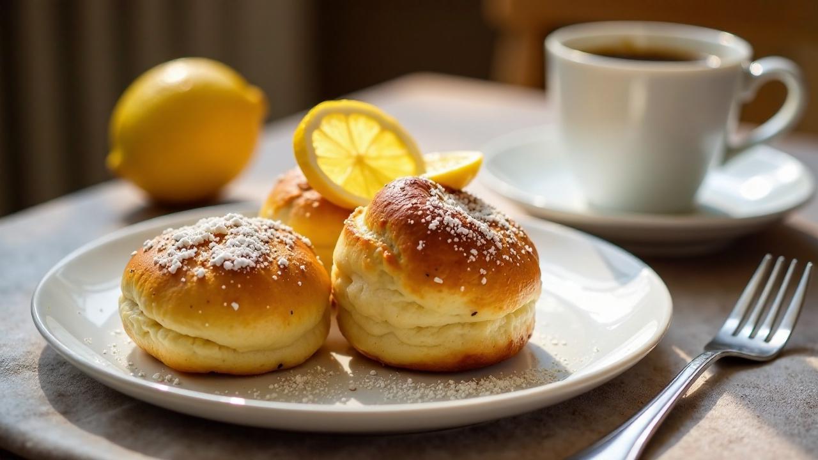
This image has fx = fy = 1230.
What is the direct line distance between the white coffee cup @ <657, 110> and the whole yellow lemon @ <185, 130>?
8.2 inches
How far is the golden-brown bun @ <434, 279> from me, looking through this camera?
15.1 inches
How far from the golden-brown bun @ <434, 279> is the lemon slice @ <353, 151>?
3.6 inches
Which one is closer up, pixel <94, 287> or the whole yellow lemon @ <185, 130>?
pixel <94, 287>
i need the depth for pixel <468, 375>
15.6 inches
